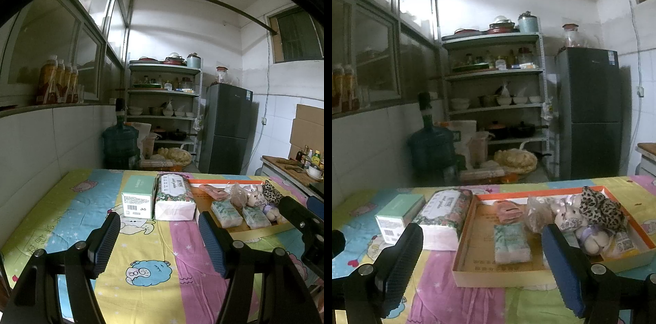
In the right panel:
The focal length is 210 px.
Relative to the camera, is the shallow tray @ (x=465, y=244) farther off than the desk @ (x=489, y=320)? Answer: yes
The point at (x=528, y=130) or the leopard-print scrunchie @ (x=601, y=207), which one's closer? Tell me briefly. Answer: Closer: the leopard-print scrunchie @ (x=601, y=207)
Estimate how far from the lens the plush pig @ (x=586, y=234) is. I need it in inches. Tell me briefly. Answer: Somewhere near 11.4 in.
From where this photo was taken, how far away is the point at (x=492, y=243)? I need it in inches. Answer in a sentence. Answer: That's 13.5 in.
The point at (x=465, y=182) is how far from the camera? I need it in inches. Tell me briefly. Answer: 46.4 in or so.
